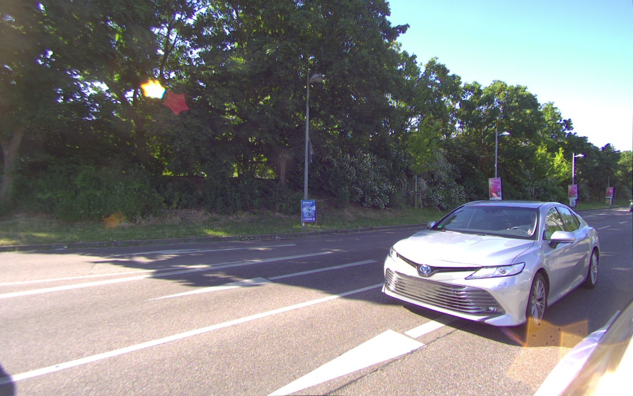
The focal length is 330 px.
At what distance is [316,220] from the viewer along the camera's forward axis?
613 inches

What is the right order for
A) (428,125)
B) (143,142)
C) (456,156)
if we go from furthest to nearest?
(456,156) → (428,125) → (143,142)

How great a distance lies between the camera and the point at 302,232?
12.5 m

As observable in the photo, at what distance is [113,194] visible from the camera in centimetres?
1228

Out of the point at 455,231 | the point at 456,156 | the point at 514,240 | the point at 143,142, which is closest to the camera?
the point at 514,240

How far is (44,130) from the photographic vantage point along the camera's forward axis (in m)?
13.5

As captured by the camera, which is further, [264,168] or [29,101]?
[264,168]

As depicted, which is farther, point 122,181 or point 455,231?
point 122,181

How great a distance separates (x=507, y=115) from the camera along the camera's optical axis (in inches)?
1074

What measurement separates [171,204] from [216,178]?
2.18 meters

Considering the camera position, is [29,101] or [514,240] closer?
[514,240]

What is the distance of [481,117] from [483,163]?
659 cm

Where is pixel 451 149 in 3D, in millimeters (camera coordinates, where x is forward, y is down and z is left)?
(30426, -3987, -12924)

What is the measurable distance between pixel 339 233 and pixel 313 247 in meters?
3.91

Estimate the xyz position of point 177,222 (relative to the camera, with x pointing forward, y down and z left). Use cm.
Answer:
(1263, 107, 520)

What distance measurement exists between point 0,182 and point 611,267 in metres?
17.5

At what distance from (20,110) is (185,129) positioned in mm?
4737

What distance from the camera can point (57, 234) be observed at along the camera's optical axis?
9858 mm

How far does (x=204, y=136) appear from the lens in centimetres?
1218

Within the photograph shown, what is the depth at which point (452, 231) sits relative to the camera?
15.9ft

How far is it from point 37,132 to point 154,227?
6749 millimetres

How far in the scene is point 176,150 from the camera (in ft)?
45.2

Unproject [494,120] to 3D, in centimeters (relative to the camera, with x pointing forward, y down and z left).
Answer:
(3230, -700, -1795)
